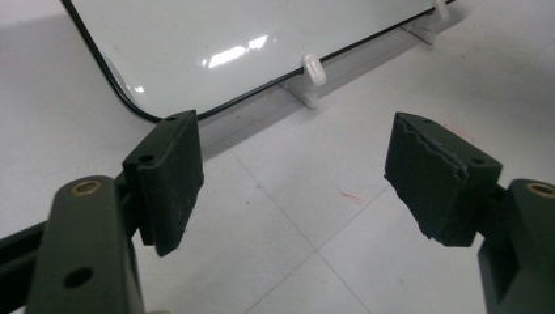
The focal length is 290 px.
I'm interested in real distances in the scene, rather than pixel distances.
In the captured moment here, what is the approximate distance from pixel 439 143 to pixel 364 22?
172 mm

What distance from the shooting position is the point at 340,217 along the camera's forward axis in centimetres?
16.8

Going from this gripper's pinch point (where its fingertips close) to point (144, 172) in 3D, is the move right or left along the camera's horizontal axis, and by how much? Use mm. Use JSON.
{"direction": "left", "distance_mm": 39}

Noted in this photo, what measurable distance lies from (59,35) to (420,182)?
11.25 inches

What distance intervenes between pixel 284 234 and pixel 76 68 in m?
0.197

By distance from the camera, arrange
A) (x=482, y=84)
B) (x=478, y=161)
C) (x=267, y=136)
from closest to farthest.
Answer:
(x=478, y=161)
(x=267, y=136)
(x=482, y=84)

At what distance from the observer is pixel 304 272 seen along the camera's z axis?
14.7cm

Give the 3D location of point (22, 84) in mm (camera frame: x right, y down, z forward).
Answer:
(-178, -51, 197)

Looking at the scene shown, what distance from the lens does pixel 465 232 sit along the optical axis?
0.081 metres

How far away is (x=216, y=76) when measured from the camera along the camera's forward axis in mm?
163

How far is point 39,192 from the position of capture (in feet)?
0.506

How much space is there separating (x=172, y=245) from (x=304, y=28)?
166mm

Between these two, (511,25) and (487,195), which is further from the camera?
(511,25)

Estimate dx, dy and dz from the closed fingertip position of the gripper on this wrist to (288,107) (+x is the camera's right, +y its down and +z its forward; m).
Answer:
(0.004, -0.032, 0.106)

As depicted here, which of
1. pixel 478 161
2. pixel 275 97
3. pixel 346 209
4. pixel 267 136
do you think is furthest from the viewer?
pixel 275 97

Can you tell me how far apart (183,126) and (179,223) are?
0.104 feet

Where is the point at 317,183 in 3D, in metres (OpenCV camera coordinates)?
(0.025, 0.017, 0.179)

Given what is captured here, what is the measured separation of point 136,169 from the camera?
75 millimetres

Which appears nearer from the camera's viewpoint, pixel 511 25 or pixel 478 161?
pixel 478 161

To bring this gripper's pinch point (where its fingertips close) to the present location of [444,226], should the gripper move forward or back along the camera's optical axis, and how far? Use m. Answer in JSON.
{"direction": "back", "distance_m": 0.027}

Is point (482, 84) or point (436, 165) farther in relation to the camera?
point (482, 84)

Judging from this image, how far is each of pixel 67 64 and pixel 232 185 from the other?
0.163m

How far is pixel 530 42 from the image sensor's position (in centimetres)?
31.6

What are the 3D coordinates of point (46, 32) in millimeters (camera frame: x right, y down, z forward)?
(-189, -103, 231)

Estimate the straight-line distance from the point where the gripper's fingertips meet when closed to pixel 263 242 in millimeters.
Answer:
70

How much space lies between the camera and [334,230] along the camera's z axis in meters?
0.162

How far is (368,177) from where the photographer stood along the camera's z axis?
18.7 centimetres
